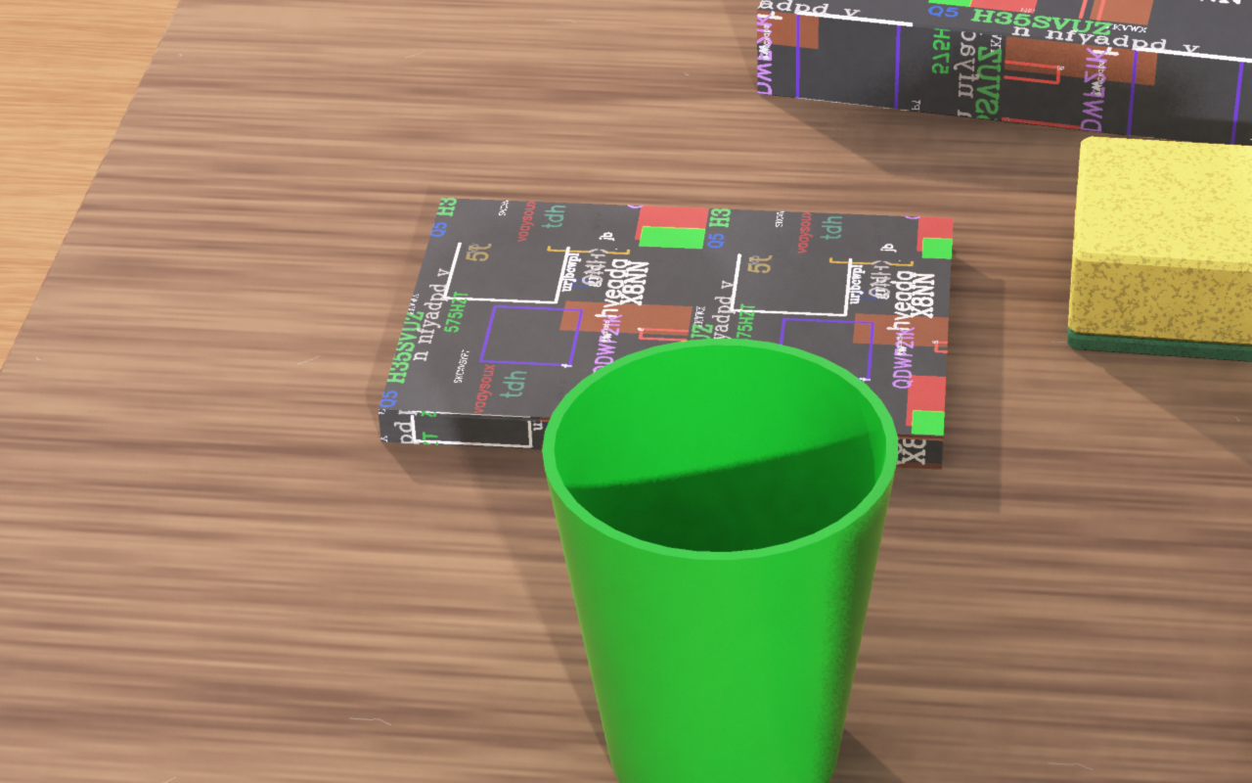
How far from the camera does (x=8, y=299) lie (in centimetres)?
248.2

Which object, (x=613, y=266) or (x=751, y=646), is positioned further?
(x=613, y=266)

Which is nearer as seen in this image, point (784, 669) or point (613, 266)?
point (784, 669)

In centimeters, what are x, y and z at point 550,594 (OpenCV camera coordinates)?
(-2.3, 6.1, 86.5)

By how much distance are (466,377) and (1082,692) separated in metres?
0.230

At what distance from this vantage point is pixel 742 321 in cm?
95.2

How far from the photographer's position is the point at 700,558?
0.710 metres

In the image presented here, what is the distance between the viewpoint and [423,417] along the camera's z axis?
0.918 meters

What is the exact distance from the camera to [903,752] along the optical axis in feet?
2.651

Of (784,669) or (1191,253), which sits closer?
(784,669)

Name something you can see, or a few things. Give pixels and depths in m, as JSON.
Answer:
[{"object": "book", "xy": [655, 283], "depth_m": 0.970}]

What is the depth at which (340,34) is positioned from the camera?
1132 millimetres

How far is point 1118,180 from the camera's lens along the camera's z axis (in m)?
0.965

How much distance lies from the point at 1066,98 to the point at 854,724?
325 mm

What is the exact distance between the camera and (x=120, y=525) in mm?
897

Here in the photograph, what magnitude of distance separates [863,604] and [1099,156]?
0.912ft

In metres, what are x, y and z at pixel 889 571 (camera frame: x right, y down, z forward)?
(0.079, 0.054, 0.869)

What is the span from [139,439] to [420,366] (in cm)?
9.3
